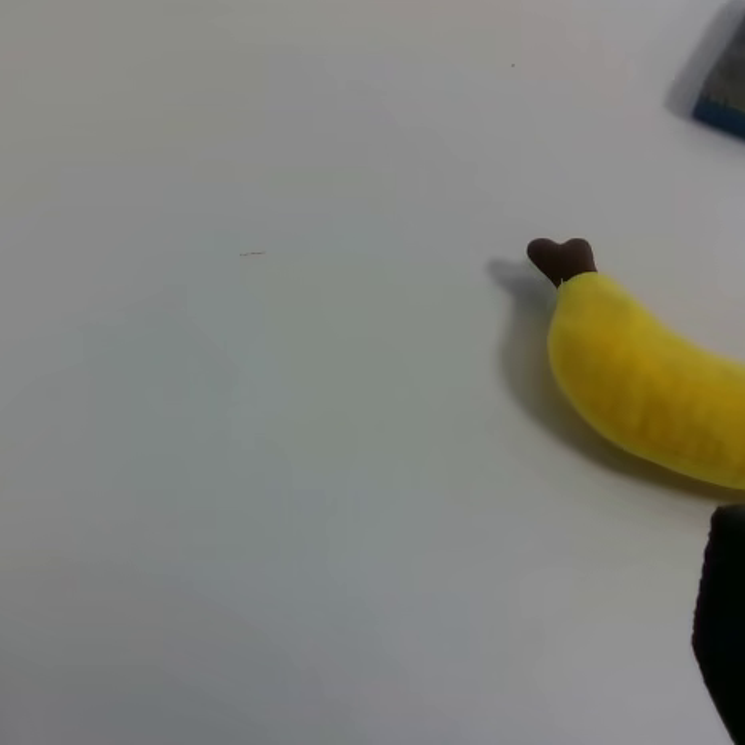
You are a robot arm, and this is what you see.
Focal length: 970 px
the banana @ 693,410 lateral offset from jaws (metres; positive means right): 0.159
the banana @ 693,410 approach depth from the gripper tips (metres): 0.232
